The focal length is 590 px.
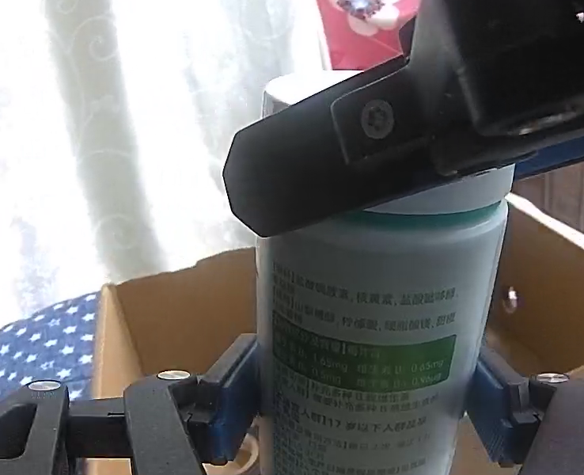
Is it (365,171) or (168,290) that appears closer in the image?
(365,171)

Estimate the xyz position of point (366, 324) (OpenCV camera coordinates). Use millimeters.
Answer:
(13, 15, 100)

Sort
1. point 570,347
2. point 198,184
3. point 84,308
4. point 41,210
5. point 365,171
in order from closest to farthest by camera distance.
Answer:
point 365,171, point 570,347, point 84,308, point 41,210, point 198,184

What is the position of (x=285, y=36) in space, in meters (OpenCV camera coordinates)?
(-0.019, -0.408, 1.169)

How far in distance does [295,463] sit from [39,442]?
0.059m

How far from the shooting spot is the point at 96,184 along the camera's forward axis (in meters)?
0.988

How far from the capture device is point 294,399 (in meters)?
0.114

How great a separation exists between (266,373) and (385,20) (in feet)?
4.746

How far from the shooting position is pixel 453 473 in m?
0.242

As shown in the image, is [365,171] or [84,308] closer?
[365,171]

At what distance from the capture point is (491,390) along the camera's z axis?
0.105 m

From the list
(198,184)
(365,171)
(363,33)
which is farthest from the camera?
(363,33)

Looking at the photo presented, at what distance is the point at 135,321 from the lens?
40.9 cm

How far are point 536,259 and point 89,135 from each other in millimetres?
779

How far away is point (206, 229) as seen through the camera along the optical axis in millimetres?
1216

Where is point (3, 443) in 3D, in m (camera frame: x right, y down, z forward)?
(-0.048, 0.033, 0.085)

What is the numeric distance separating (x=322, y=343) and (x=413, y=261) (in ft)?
0.077

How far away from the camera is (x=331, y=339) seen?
0.340 ft

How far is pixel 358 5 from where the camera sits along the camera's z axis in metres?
1.454

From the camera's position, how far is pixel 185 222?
45.50 inches

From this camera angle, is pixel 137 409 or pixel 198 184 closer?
pixel 137 409

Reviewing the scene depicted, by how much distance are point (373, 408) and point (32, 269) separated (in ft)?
2.101

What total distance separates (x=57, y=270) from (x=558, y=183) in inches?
48.51
